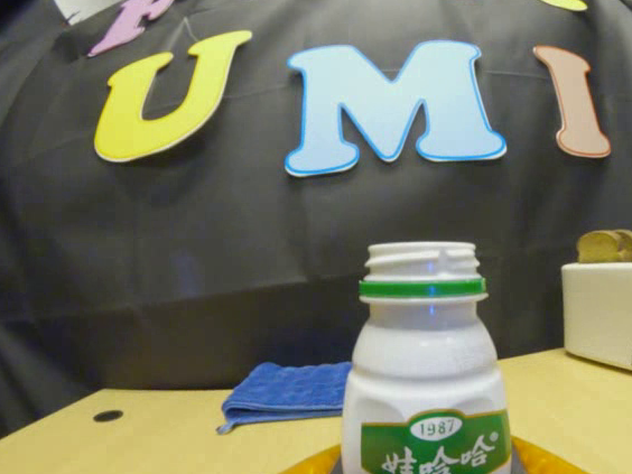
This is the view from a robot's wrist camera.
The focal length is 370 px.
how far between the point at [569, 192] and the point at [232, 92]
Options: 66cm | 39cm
66cm
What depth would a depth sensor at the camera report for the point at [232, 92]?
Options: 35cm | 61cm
61cm
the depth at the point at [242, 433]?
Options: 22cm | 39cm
39cm
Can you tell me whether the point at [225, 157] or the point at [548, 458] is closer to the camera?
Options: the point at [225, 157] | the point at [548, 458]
the point at [548, 458]
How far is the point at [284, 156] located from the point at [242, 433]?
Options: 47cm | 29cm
47cm
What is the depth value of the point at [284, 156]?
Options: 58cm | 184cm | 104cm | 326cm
58cm
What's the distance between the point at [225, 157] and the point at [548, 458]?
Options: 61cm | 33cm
61cm
